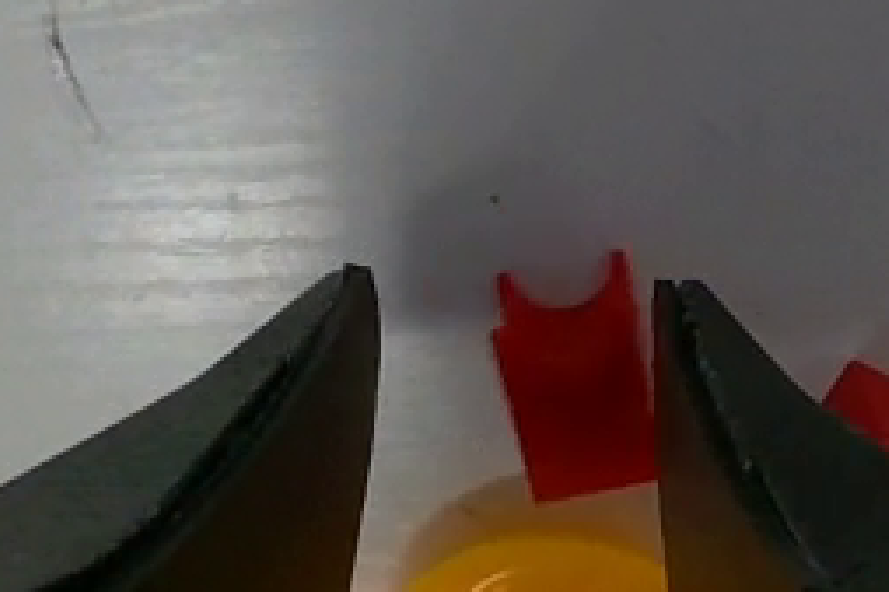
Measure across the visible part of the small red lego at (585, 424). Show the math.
Actual size ≈ 2.3 cm
Edges: (564, 309), (597, 488)
Size in pixels = sqrt((597 - 564)^2 + (488 - 309)^2) = 182 px
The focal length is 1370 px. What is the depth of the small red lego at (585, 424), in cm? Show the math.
Depth = focal length * actual size / size in pixels = 1370 * 2.3 / 182 = 17.3 cm
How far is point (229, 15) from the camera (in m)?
0.154
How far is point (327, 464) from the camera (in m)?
0.120
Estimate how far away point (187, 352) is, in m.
0.168
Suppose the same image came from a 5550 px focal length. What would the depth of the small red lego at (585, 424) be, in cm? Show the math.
Depth = focal length * actual size / size in pixels = 5550 * 2.3 / 182 = 70.1 cm
